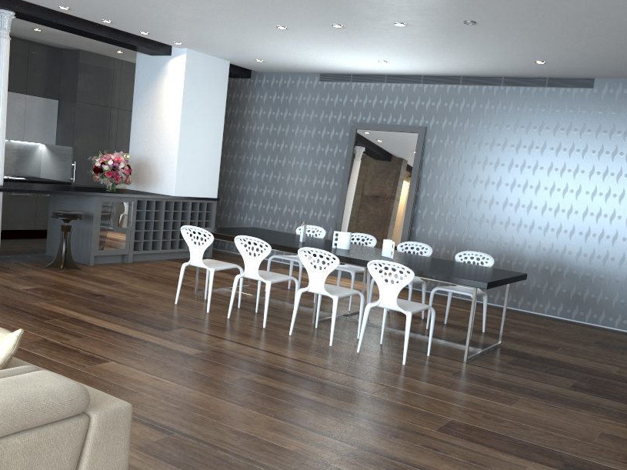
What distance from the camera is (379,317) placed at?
743 centimetres

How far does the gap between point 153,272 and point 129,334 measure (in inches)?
124

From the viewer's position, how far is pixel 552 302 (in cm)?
867

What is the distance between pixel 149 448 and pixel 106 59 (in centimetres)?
905

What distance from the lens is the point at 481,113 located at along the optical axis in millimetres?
9155

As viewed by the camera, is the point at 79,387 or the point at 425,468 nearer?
the point at 79,387

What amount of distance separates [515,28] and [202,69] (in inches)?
194

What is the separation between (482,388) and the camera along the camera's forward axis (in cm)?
515

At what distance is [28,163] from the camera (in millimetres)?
11119

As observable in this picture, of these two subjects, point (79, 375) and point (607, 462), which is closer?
point (607, 462)

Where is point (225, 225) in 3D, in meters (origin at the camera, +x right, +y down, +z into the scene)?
(-1.49, -0.17, 11.56)

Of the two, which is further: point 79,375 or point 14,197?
point 14,197

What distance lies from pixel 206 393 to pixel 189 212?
601 cm

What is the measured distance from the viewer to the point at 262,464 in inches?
134

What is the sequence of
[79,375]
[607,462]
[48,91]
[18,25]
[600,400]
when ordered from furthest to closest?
[48,91] → [18,25] → [600,400] → [79,375] → [607,462]

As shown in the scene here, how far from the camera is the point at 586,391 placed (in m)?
5.38

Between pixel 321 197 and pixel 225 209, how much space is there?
1927 millimetres

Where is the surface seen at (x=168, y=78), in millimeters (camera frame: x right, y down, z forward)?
(-2062, -2223, 9734)

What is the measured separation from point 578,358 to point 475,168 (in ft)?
11.1

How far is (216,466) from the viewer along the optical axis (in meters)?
3.31

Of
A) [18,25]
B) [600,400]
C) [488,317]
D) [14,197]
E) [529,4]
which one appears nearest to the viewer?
[600,400]

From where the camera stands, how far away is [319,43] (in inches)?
320

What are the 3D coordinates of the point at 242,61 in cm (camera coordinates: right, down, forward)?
(-105, -257, 1022)
